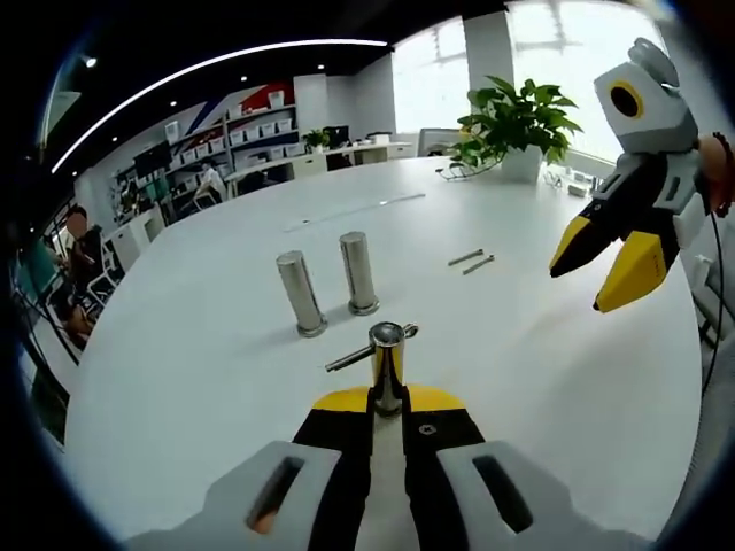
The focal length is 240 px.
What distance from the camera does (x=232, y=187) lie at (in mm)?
2482

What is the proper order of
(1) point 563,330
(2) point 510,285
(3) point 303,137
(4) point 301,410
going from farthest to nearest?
(3) point 303,137
(2) point 510,285
(1) point 563,330
(4) point 301,410

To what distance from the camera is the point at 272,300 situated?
8.73 inches

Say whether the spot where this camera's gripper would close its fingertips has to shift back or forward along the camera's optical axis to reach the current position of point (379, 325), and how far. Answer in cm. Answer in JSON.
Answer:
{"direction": "back", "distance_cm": 2.2}

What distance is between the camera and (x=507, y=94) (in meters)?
0.512

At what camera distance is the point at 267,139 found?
3963mm

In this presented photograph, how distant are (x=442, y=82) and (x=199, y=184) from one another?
475.7 cm

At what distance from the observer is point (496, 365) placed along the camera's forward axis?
5.64 inches

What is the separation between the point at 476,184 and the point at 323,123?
5.198 m

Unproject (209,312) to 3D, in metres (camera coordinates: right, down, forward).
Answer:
(-0.184, 0.035, 0.209)

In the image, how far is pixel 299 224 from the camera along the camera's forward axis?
39.9 centimetres

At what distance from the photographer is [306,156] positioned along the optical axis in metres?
2.481

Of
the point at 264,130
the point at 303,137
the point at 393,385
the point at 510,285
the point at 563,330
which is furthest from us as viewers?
the point at 264,130

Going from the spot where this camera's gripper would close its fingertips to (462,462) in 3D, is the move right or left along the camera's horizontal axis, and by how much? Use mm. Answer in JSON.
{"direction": "right", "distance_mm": 18}

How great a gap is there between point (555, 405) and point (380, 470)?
111 mm

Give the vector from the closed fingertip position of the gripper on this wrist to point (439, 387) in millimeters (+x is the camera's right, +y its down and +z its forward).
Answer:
(31, 7, 21)

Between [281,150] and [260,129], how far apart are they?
0.707 meters

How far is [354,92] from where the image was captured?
4.407 metres

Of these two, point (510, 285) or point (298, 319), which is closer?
point (298, 319)

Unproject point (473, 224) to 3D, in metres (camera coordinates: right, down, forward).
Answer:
(0.137, -0.084, 0.343)

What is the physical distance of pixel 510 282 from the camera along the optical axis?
0.711 ft

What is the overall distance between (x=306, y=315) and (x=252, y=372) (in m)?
0.061

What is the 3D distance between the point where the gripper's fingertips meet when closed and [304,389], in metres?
0.061

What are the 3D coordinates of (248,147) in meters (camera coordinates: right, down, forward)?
(-2.716, -2.682, 3.839)

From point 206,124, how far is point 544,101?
18.552 ft

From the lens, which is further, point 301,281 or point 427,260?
point 427,260

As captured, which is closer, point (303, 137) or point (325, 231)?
point (325, 231)
